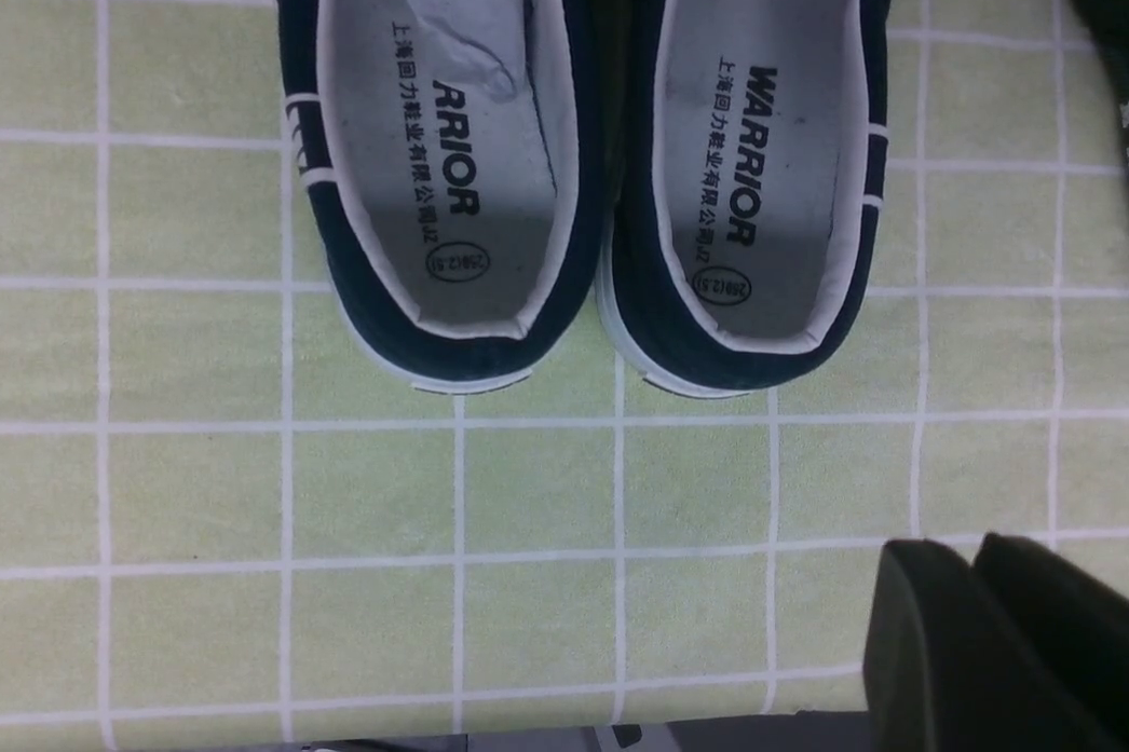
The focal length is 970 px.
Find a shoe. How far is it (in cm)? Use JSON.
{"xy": [436, 68], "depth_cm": 25.2}
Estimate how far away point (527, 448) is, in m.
0.292
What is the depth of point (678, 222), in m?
0.256
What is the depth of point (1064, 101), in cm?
32.3
